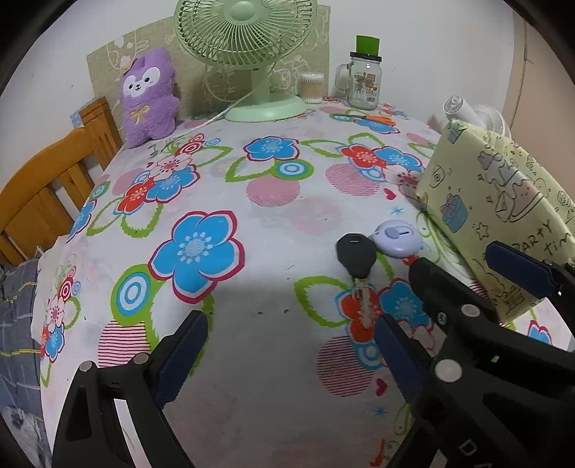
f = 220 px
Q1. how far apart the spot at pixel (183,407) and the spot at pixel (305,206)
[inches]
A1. 7.3

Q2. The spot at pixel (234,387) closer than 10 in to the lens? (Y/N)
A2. Y.

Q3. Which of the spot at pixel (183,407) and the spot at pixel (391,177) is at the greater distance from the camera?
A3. spot at pixel (391,177)

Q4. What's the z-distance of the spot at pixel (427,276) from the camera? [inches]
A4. 3.3

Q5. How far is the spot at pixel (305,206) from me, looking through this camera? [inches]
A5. 7.7

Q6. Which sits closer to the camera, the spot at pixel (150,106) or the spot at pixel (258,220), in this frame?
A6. spot at pixel (258,220)

